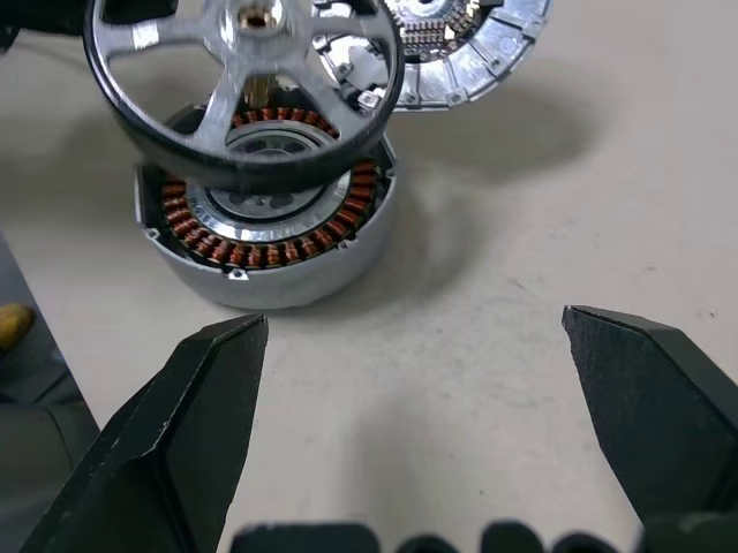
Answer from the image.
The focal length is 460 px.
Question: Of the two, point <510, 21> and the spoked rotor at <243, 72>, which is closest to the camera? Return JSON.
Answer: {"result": "spoked rotor at <243, 72>"}

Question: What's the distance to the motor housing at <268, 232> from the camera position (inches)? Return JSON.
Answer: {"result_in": 5.8}

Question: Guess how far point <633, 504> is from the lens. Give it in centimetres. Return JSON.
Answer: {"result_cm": 7.6}

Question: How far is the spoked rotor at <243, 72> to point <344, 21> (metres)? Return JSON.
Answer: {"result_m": 0.045}

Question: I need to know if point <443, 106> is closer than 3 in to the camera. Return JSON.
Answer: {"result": false}

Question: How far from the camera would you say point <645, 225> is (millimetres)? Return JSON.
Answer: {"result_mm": 168}

